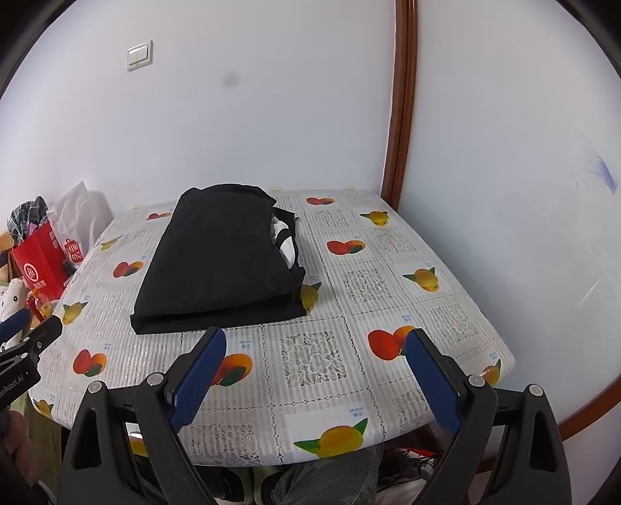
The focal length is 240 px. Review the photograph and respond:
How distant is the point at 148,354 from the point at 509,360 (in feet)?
1.892

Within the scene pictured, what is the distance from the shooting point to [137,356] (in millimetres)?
274

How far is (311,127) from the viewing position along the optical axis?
0.648 meters

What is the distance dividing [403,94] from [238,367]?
2.703 ft

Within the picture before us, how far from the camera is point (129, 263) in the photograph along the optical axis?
44.4 cm

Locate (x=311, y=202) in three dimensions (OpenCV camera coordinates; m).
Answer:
(-0.012, -0.169, 0.671)

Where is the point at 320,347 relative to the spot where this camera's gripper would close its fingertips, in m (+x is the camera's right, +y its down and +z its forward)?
(0.005, 0.081, 0.184)

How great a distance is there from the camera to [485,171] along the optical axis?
41.6 cm

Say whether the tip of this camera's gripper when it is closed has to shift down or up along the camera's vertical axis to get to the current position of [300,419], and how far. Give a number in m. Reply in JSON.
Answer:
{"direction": "down", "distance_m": 0.143}

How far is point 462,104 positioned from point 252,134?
0.591 meters

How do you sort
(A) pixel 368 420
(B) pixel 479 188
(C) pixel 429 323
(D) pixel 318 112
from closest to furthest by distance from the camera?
(A) pixel 368 420 → (C) pixel 429 323 → (B) pixel 479 188 → (D) pixel 318 112

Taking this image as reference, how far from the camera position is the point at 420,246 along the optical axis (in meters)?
0.519

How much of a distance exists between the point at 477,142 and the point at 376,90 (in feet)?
1.247

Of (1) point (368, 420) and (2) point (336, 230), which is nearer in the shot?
(1) point (368, 420)

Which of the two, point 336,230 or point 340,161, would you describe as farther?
point 340,161

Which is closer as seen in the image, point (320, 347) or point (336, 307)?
point (320, 347)

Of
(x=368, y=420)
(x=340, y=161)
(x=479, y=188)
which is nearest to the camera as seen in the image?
(x=368, y=420)

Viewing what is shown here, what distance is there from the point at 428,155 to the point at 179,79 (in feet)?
2.491

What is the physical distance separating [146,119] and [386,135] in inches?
30.62

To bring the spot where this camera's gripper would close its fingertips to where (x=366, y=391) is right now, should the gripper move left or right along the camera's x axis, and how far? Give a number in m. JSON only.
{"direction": "right", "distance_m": 0.061}

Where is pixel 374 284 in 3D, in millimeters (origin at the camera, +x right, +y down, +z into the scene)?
(105, 40, 416)

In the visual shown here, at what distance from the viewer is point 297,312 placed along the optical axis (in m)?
0.357

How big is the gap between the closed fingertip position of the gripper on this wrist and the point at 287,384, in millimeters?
183

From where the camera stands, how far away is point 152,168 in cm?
57.9

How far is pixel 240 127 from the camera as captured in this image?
0.596 m

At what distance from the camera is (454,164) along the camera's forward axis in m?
0.509

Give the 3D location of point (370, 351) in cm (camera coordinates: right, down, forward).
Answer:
(7.5, 12.3, 30.7)
